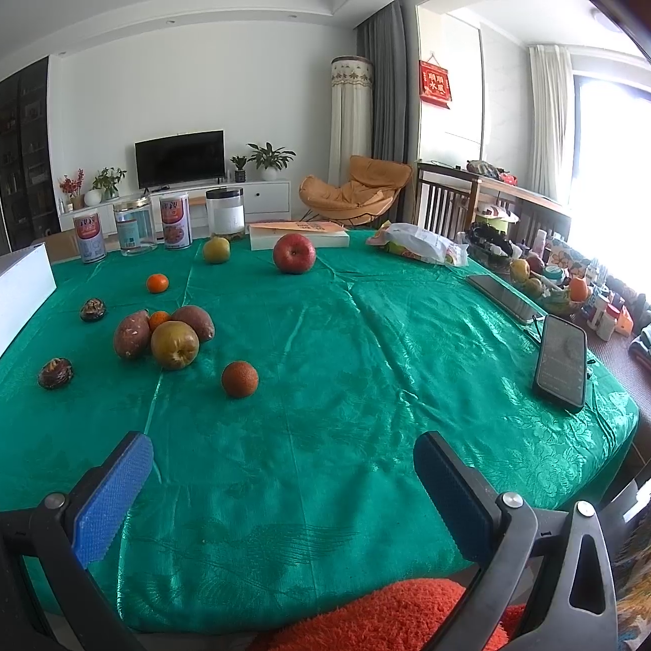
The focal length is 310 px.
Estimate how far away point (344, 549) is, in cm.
16.0
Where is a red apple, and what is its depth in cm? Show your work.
Location: (295, 252)
Opposite edges: (273, 253), (315, 253)
Apparent span = 315 - 273 = 42 px
Physical span ≈ 6.7 cm
Depth = focal length · physical span / apparent span = 310 · 6.7 / 42 = 49.5 cm
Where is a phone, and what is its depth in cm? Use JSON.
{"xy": [490, 286], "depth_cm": 47.3}
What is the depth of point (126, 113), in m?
2.087
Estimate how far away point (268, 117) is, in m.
2.389
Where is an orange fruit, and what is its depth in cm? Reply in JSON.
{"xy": [155, 283], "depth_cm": 44.3}
